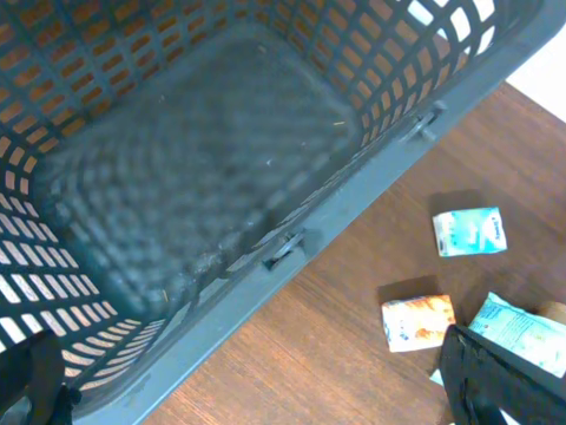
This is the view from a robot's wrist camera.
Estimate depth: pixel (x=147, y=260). approximately 0.389 metres
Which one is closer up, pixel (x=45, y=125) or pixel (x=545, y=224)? pixel (x=45, y=125)
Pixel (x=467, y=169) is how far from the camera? approximately 0.518 metres
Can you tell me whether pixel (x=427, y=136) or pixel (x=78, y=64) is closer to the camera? pixel (x=427, y=136)
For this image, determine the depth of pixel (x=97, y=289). approximately 0.362 metres
